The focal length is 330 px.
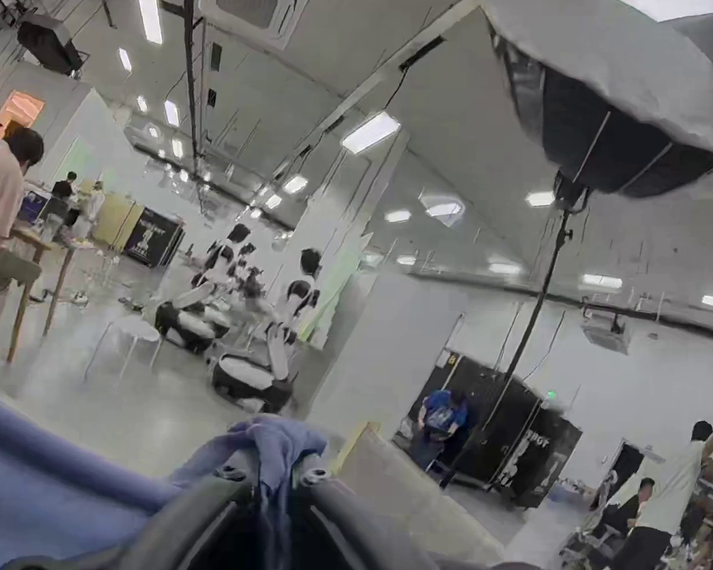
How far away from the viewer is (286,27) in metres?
2.400

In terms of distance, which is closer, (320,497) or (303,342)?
(320,497)

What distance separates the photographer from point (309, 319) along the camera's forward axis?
123.49 inches

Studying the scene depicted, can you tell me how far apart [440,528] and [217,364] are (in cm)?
244.0

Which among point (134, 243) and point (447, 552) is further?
point (134, 243)

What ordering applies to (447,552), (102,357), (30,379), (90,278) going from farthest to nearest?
(90,278) > (102,357) > (30,379) > (447,552)

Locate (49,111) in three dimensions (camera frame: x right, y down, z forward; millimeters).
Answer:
(-5407, -3528, 3676)

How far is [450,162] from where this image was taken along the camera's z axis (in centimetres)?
641.7

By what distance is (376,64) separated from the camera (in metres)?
4.547

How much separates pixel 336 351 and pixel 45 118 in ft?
21.842

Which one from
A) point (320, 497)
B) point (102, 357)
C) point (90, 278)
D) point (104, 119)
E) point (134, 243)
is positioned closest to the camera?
point (320, 497)

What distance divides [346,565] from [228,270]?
349.7 cm

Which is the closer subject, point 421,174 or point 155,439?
point 155,439

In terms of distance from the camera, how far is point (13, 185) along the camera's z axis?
718 mm

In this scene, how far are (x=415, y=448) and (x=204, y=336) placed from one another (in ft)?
8.693

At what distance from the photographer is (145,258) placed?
6131 mm

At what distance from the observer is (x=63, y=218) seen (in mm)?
1217

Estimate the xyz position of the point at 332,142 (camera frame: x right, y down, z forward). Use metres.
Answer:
(-0.388, -2.967, 6.464)

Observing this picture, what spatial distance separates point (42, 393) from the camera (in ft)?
3.552

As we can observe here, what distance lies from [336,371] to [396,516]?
7.682 ft

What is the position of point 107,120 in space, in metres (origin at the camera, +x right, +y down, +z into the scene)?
(-4.893, -3.628, 4.899)

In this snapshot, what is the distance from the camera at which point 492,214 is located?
7363mm

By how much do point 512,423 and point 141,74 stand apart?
9.259m
